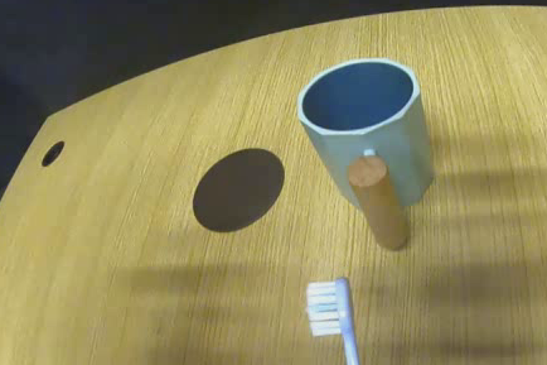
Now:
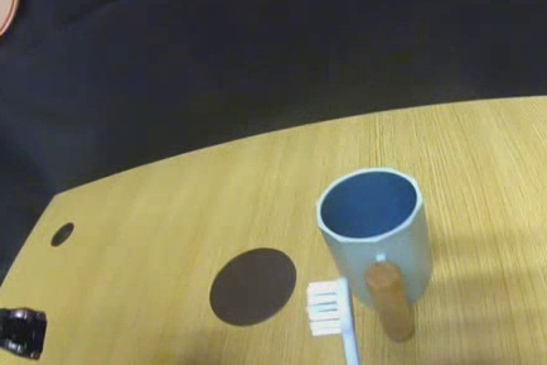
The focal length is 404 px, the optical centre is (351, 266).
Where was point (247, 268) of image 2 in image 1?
[233, 171]
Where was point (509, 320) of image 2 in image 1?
[517, 227]
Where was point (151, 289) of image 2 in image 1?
[136, 201]
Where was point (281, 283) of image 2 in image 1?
[268, 184]
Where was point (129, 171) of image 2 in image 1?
[119, 85]
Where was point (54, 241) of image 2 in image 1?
[45, 161]
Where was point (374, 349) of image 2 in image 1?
[364, 261]
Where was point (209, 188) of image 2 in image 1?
[199, 94]
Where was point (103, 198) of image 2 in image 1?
[94, 114]
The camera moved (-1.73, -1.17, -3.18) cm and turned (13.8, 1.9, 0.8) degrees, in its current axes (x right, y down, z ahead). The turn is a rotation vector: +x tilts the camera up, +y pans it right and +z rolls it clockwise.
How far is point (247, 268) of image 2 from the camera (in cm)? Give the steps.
Same point in image 1: (233, 171)
Lens distortion: too large to triangulate
Estimated depth ≈ 39.1 cm
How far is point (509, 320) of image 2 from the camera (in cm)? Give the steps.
Same point in image 1: (517, 227)
Lens distortion: too large to triangulate
Estimated depth ≈ 29.0 cm
